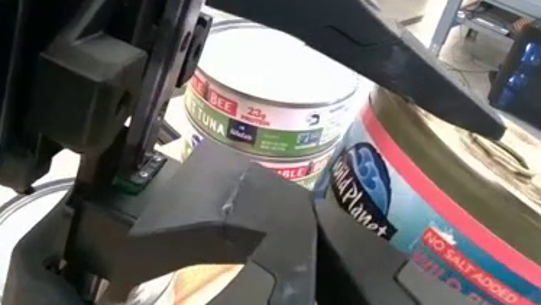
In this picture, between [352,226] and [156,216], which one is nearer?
[352,226]

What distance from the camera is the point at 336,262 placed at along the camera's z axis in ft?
0.26

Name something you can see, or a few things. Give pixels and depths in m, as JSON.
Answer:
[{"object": "white-labelled tin", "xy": [262, 107], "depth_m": 0.204}]

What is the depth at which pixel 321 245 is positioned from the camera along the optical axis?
87mm

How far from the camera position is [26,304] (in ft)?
0.41

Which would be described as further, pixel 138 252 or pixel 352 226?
pixel 138 252

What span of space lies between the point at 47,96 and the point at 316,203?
0.06 meters

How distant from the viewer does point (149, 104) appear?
0.12 meters

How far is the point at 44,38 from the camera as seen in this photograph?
0.319 feet

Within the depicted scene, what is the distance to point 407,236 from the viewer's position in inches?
4.64

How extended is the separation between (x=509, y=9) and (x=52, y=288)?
3005 mm

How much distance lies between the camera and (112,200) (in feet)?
0.42

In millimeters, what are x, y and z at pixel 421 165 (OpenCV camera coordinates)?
(36, 3, 115)

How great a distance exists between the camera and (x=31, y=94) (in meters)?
0.10

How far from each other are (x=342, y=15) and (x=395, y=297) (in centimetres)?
7.1

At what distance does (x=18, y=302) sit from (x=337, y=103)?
14.6 cm

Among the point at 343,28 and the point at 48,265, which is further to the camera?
the point at 48,265

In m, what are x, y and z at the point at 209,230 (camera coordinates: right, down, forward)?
(-0.017, 0.022, 0.132)
